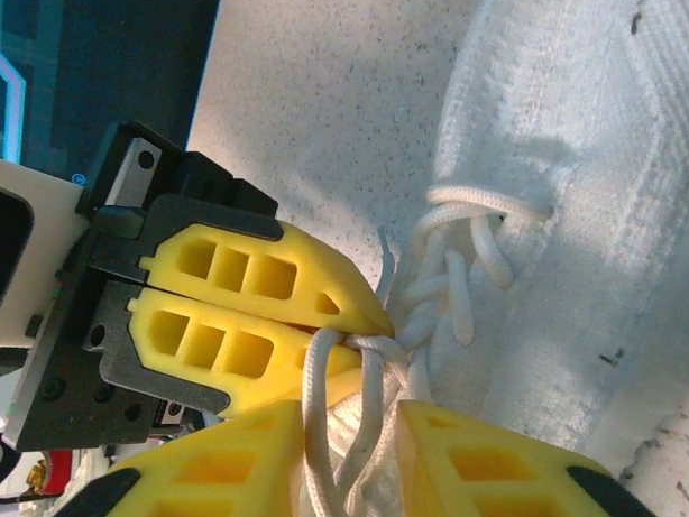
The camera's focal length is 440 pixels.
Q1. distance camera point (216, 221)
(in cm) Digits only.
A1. 11.7

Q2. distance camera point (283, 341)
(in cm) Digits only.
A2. 10.6

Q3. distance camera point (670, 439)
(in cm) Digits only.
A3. 11.1

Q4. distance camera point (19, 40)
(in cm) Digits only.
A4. 53.4

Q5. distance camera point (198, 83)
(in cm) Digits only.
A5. 65.2

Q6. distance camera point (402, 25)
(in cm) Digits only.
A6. 22.6

